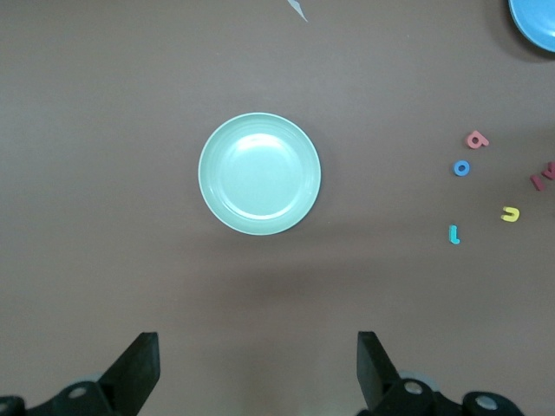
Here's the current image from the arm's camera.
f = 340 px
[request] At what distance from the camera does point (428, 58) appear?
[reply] 0.525 m
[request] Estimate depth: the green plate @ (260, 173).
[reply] 0.561 m
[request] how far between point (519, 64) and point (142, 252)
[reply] 0.693 m
